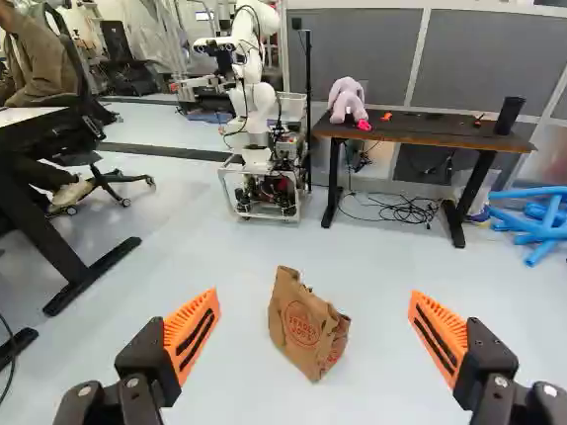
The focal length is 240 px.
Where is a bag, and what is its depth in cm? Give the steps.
Position in the image: (307, 324)
Opposite edges: (270, 296), (339, 357)
Apparent span = sqrt((339 - 270)^2 + (357 - 296)^2) = 92 px
Physical span ≈ 34.4 cm
Depth = focal length * physical span / apparent span = 240 * 34.4 / 92 = 89.7 cm
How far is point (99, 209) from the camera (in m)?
1.786
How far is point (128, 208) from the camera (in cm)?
179.7
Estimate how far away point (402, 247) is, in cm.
145.7
